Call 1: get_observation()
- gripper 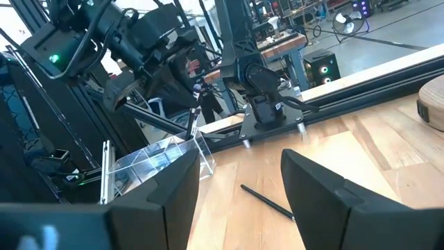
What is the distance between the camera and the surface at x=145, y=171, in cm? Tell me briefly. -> 43.4 cm or so.
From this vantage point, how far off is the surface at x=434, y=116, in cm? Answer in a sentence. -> It's roughly 27.2 cm from the lens.
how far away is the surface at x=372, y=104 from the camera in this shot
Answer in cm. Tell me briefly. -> Roughly 38.8 cm.
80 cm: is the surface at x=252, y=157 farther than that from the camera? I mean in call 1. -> no
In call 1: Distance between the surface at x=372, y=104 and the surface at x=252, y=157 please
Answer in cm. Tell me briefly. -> Best guess: 23.0 cm.
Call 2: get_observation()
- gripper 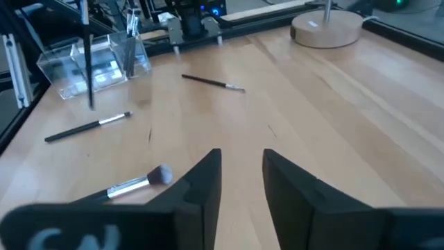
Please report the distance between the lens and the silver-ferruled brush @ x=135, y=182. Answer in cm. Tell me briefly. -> Somewhere near 25.5 cm.
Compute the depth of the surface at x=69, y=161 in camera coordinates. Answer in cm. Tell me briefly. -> Maybe 31.0 cm.
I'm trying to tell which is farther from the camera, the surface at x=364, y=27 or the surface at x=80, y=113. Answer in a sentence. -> That's the surface at x=364, y=27.
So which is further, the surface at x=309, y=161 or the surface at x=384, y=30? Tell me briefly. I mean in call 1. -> Looks like the surface at x=384, y=30.
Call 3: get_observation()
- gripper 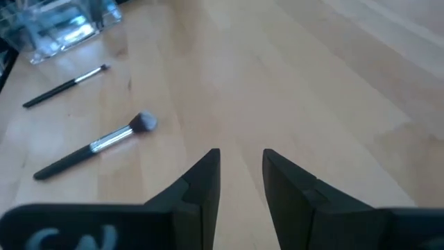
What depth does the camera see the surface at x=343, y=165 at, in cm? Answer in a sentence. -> It's 17.2 cm away.
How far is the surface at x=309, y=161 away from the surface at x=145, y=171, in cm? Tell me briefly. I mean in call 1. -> Approximately 39.7 cm.
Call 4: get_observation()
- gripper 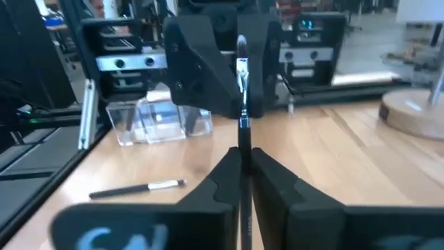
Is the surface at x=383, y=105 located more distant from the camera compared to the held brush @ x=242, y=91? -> yes
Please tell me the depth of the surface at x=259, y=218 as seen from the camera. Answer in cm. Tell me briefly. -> About 8.6 cm from the camera.
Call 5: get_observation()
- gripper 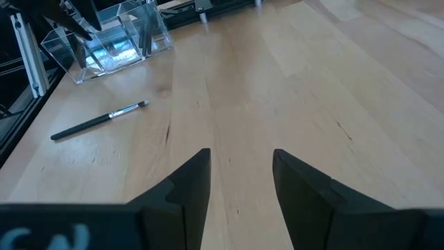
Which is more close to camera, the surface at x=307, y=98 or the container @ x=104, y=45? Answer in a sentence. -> Pretty sure it's the surface at x=307, y=98.
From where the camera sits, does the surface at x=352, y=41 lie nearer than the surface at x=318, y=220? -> no
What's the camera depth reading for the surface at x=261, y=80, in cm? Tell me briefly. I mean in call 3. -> 25.0 cm or so.
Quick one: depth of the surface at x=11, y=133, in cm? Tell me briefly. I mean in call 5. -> 32.8 cm, roughly.
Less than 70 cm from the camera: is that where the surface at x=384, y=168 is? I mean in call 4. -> yes
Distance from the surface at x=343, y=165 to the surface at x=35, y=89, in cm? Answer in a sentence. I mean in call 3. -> That's roughly 44.9 cm.
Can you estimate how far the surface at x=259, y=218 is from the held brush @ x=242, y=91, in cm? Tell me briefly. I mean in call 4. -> Around 5.5 cm, point to point.
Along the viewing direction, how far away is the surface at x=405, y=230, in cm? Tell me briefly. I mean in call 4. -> Around 3.4 cm.
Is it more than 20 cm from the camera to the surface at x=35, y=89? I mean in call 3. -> yes
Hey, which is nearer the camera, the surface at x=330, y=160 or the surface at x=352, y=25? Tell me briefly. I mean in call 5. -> The surface at x=330, y=160, it seems.
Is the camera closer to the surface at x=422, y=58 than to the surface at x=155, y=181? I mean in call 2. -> no
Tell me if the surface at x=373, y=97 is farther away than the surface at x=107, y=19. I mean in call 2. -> no
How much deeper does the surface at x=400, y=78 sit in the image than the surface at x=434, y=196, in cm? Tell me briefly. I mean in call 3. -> Roughly 6.2 cm.
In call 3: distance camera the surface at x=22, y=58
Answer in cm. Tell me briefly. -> Looks like 44.5 cm.
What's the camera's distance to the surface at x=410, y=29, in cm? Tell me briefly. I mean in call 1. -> Estimated at 295.8 cm.
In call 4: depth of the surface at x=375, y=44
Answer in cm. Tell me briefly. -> Depth: 389.1 cm.
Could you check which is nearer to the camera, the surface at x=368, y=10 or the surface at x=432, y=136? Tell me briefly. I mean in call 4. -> The surface at x=432, y=136, it seems.
